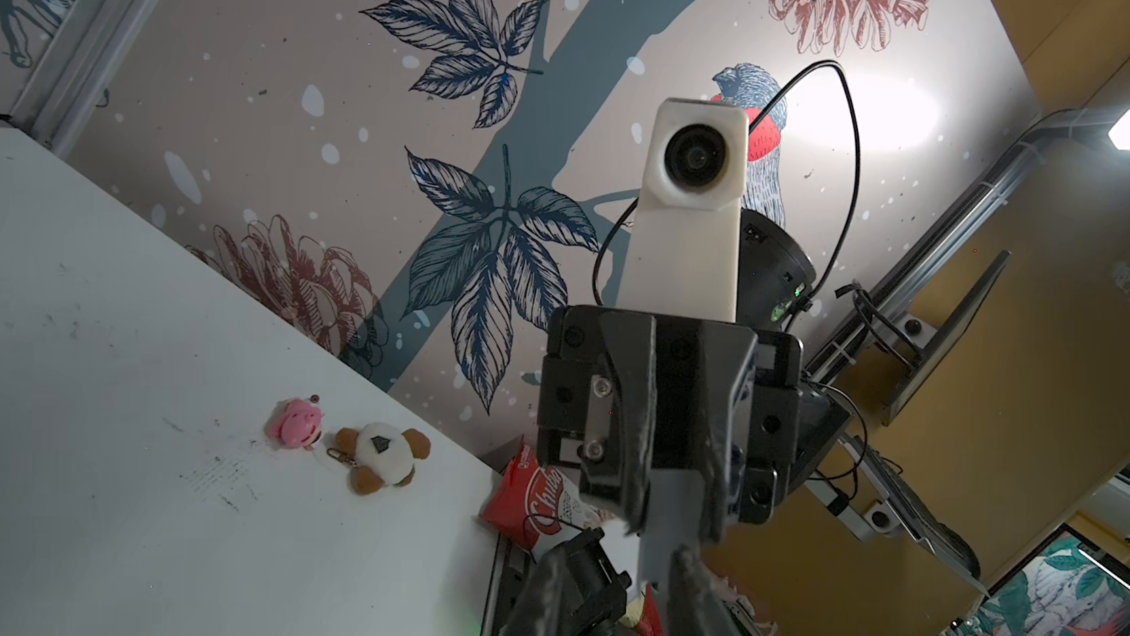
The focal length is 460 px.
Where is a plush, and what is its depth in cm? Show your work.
Pixel: (381, 449)
Edge pixels: (350, 462), (430, 444)
Span in pixels = √((430 − 350)² + (462 − 444)²) = 82 px
Physical span ≈ 9.0 cm
Depth = focal length × physical span ÷ span in pixels = 460 × 9.0 ÷ 82 = 50.5 cm
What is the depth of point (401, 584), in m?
0.444
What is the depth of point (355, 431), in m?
0.518
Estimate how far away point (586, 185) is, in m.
0.632
